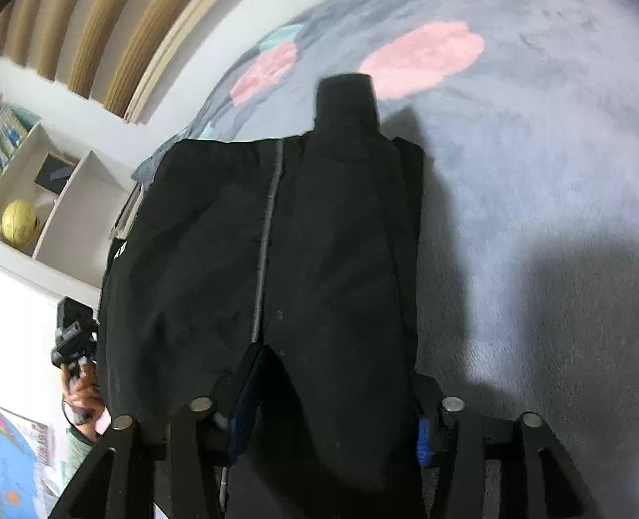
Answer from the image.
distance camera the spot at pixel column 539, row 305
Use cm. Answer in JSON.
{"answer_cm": 8.0}
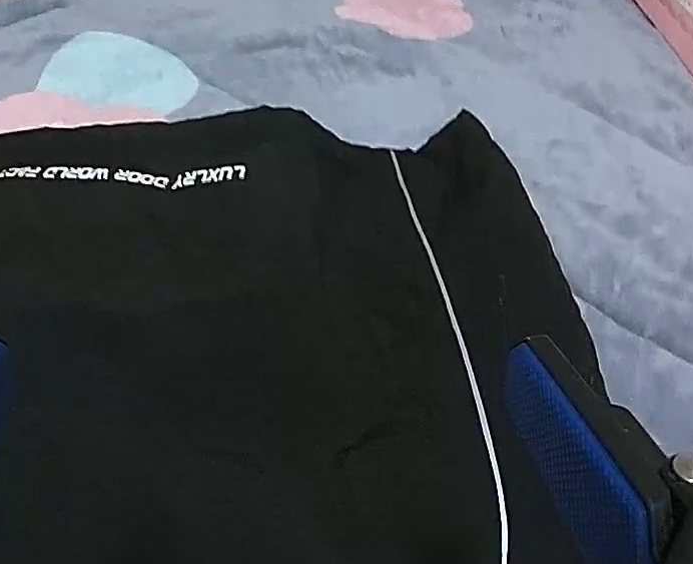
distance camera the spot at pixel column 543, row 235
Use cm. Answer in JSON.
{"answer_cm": 34.0}
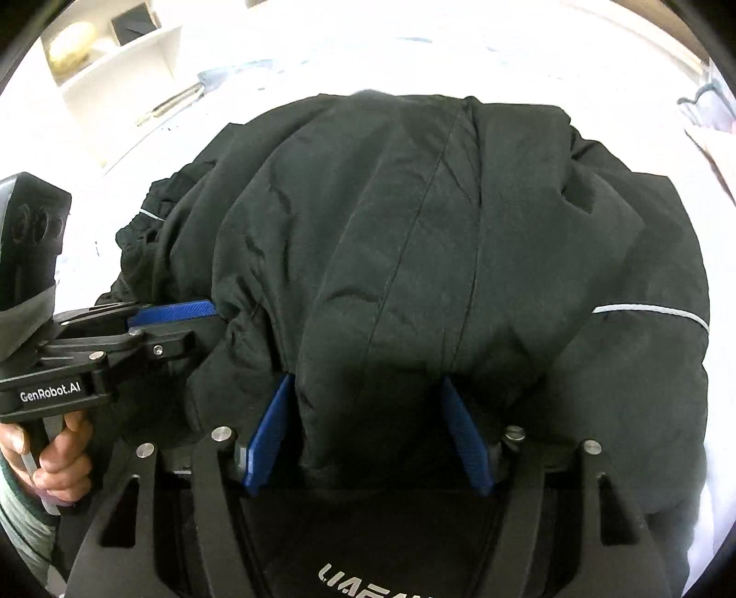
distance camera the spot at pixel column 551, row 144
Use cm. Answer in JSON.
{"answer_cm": 10.4}
